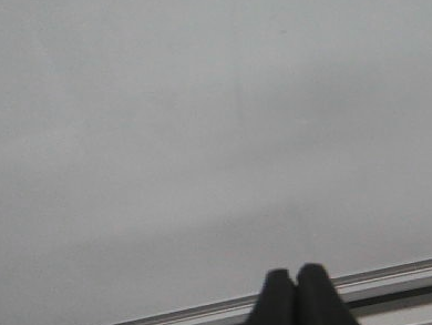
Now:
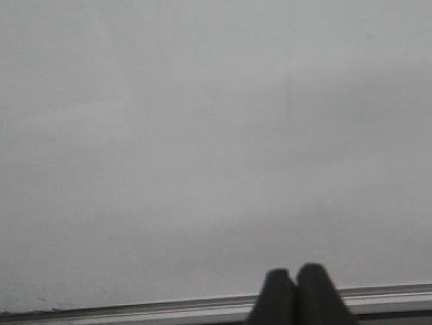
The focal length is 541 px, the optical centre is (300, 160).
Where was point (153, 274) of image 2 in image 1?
[109, 295]
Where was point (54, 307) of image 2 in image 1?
out of view
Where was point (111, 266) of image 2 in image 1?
[65, 292]
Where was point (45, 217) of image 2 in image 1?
out of view
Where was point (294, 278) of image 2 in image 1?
on the gripper
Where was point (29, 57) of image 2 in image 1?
out of view
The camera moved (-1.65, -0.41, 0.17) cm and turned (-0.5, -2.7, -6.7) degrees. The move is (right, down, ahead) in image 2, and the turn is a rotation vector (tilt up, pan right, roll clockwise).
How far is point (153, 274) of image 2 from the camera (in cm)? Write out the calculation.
Same point in image 1: (109, 295)
Lens distortion: small
Without the rotation = (109, 295) rotated by (0.5, 2.7, 6.7) degrees = (124, 267)
Shift in x = 124 − 153 = -29 px
Pixels from centre = 124 − 300 = -176 px
Depth = (focal length × move right − pixels from centre × move ahead) ÷ shift = (541 × (-1.65) − (-176) × 0.17) ÷ (-29) = (-892.65 − (-29.92)) ÷ (-29) = -862.73 ÷ (-29) = 29.7 cm
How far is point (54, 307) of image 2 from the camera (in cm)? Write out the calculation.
Same point in image 1: out of view, so can't triangulate
Estimated depth ≈ 33.1 cm
